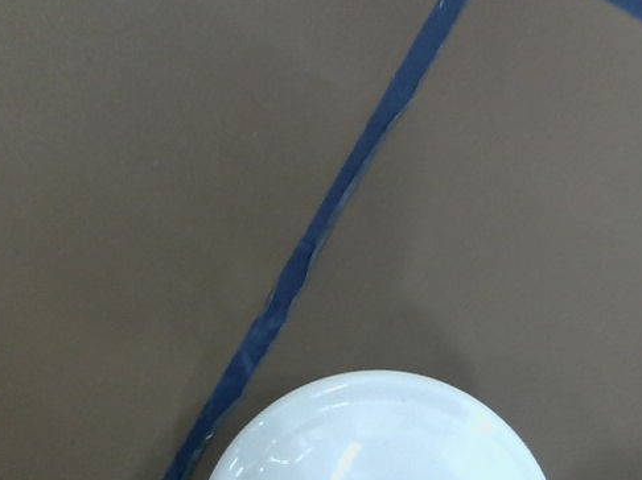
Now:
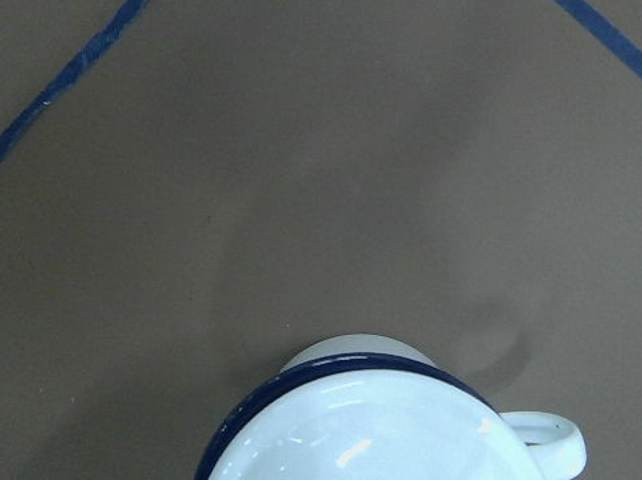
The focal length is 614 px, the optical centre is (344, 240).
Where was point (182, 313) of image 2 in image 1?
out of view
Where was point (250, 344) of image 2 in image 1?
out of view
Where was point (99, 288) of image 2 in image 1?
out of view
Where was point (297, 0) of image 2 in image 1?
[515, 214]
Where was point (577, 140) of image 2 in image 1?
out of view
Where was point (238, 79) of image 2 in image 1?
[465, 338]
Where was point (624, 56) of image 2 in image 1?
out of view
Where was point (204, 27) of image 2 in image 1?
[401, 278]
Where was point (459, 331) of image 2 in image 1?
out of view
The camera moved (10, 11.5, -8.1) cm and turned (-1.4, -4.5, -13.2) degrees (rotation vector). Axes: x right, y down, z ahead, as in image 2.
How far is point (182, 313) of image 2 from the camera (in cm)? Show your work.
Match in image 1: out of view, so can't triangulate
Depth by eye ~ 28.7 cm
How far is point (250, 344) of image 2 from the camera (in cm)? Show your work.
Match in image 1: out of view, so can't triangulate
Depth by eye ~ 28.6 cm
